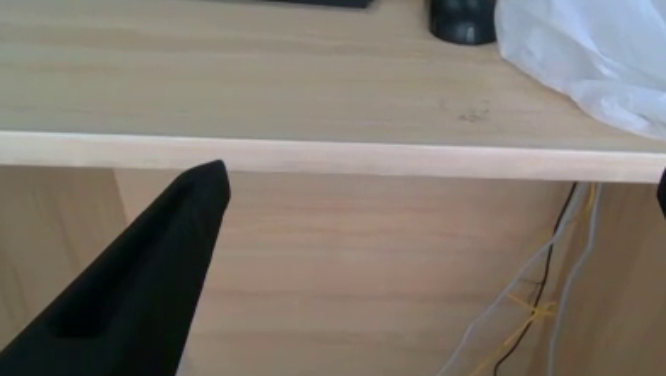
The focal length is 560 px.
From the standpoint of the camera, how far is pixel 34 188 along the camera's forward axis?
68.6 centimetres

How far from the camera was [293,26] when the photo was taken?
41.1 centimetres

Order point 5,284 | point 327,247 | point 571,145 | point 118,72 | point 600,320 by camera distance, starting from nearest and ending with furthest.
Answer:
point 571,145 < point 118,72 < point 5,284 < point 600,320 < point 327,247

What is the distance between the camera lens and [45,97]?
320 mm

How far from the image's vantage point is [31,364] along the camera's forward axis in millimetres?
78

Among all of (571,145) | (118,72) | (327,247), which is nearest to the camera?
(571,145)

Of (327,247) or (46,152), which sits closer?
(46,152)

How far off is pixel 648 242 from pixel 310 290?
569 mm

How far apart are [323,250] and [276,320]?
0.204 m

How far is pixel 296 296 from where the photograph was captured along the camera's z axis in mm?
1011

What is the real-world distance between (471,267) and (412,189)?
202 millimetres

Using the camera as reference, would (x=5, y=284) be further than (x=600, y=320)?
No

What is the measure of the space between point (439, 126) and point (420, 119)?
12 mm

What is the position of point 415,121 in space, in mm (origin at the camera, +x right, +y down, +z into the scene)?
(44, -36, 298)

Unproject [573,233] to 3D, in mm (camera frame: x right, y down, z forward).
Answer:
(388, 75, 856)

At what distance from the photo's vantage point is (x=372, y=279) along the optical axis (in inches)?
38.30

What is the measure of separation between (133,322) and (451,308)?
0.973 m

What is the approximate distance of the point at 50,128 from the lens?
29.6 cm

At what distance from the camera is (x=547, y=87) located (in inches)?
12.84

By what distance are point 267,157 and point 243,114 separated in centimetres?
3.3

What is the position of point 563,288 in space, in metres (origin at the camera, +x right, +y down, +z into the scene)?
(0.399, 0.176, 0.918)

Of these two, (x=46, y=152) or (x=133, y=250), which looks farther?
(x=46, y=152)

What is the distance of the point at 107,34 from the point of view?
1.285 feet
